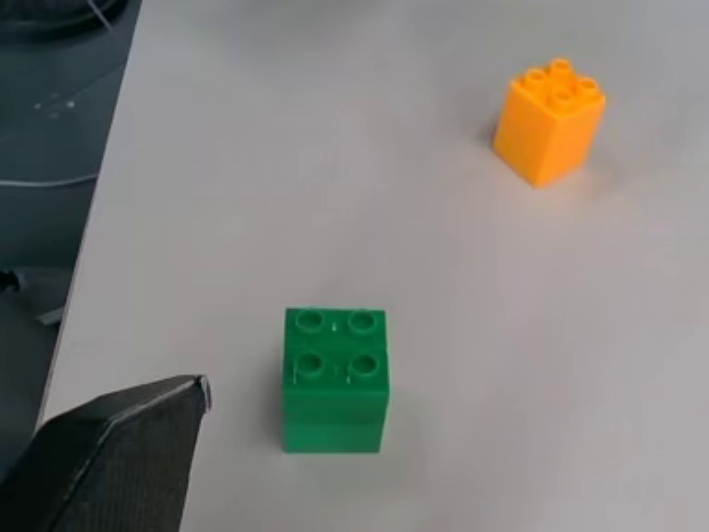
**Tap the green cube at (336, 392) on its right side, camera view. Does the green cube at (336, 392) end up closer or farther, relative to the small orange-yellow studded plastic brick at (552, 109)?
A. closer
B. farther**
B

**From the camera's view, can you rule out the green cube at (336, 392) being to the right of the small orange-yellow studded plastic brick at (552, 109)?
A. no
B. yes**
B

